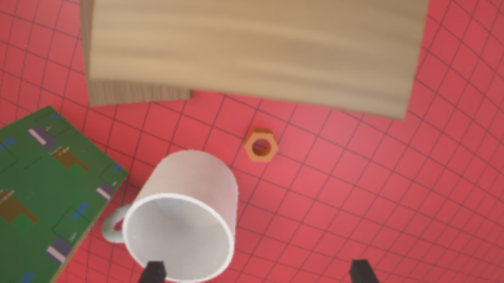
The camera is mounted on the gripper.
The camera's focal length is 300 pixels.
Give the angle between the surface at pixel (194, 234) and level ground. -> 89 degrees
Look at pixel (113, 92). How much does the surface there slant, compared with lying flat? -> 0 degrees
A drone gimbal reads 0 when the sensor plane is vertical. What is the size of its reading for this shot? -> 70 degrees
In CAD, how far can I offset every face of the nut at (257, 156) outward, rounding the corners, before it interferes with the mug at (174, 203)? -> 25 mm
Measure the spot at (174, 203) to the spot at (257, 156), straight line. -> 97 mm
